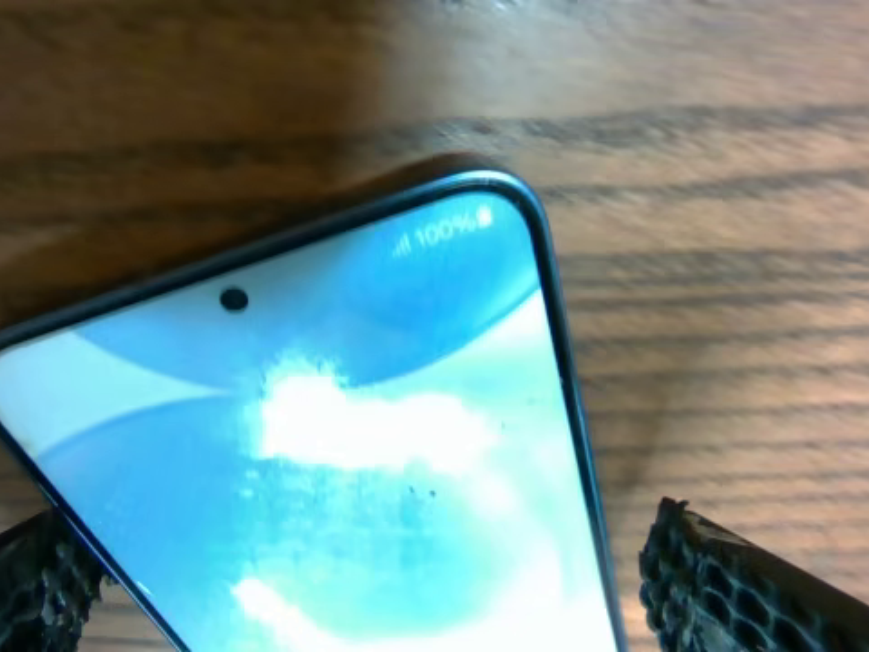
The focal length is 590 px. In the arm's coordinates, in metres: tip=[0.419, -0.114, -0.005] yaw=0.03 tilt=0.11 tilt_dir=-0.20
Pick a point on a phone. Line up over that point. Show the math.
Phone: at (323, 455)
Going straight down, the gripper lands at: (370, 535)
Offset right in the picture ≈ -0.006 m
Offset up in the picture ≈ 0.018 m
Picture right, in the arm's axes = (cos(yaw), sin(yaw)) = (cos(0.03), sin(0.03)) = (1.000, 0.030)
Picture up, in the arm's axes = (-sin(yaw), cos(yaw)) = (-0.030, 1.000)
Move = offset right * picture right + offset up * picture up = -0.006 * (1.000, 0.030) + 0.018 * (-0.030, 1.000) = (-0.007, 0.018) m
Goal = tip + move = (0.419, -0.114) + (-0.007, 0.018) = (0.412, -0.096) m
Length of the move = sqrt((-0.007)^2 + 0.018^2) = 0.019 m
Lined up already (within 0.02 m)? 0.019 < 0.02, so yes
